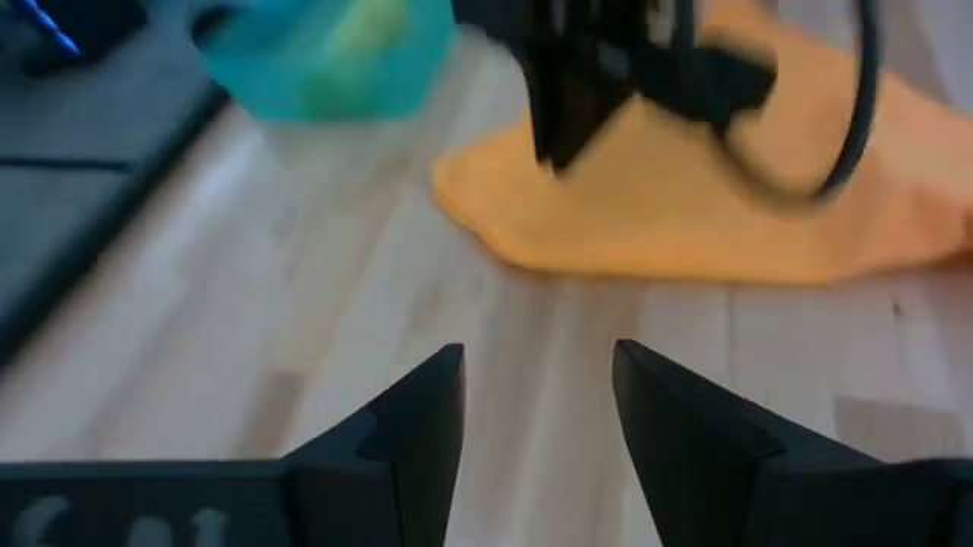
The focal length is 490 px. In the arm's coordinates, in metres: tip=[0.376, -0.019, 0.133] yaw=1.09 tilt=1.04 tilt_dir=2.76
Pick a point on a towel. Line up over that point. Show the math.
Towel: at (669, 221)
Where the gripper would land: (567, 515)
Error right in the picture ~ 0.071 m
Error up in the picture ~ 0.144 m
Picture right, in the arm's axes = (cos(yaw), sin(yaw)) = (cos(1.09), sin(1.09)) = (0.462, 0.887)
Picture up, in the arm's axes = (-sin(yaw), cos(yaw)) = (-0.887, 0.462)
Move = error right * picture right + error up * picture up = 0.071 * (0.462, 0.887) + 0.144 * (-0.887, 0.462) = (-0.095, 0.130) m
New position = tip + move = (0.376, -0.019) + (-0.095, 0.130) = (0.281, 0.111) m
Distance to move = sqrt((-0.095)**2 + 0.130**2) = 0.161 m
Lined up before the move (within 0.02 m)? 0.161 >= 0.02, so no
